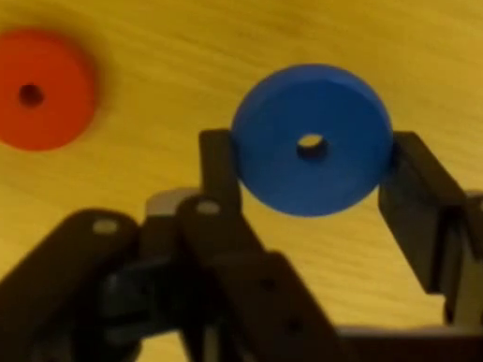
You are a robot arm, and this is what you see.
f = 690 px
[request] Which side of the orange circle @ column 31, row 79 would you tap to send it toward the middle of the picture, left or right?
[reply] left
[request] Would moving the blue disc @ column 310, row 118 rightward in the camera view bring it horizontally closer to the orange circle @ column 31, row 79?
[reply] no
